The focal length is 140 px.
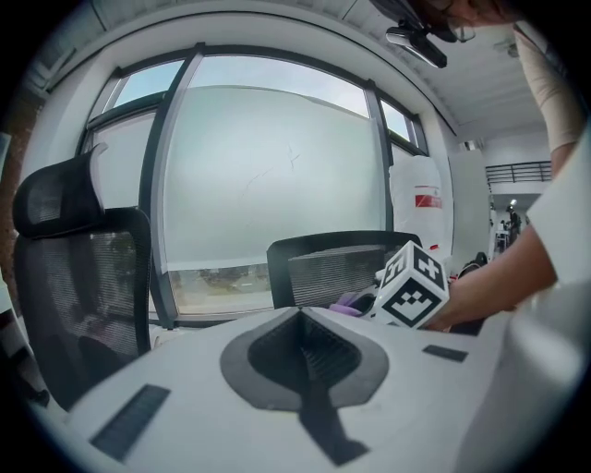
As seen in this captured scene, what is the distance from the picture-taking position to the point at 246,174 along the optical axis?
769 millimetres

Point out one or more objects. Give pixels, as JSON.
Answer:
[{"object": "frosted window", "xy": [267, 175]}]

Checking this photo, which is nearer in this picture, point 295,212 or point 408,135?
point 295,212

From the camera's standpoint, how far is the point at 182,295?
71.9 cm

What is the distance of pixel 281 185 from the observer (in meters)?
0.836

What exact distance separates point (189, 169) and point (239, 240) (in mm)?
537

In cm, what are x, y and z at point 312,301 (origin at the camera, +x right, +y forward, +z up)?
(3.5, 27.6, -13.8)

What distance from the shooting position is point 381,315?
14.5 cm

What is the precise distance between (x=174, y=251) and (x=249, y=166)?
689mm

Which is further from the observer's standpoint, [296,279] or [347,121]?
[347,121]

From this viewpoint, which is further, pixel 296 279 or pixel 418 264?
pixel 296 279

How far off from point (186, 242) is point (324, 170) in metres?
1.012

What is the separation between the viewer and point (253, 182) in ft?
2.579

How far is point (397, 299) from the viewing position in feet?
0.415

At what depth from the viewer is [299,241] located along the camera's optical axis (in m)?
0.296

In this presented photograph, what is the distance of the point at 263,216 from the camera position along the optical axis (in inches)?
32.35

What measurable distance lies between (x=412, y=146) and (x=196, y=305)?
2.473 m

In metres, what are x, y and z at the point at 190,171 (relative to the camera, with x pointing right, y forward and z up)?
(-0.629, 0.668, 0.390)
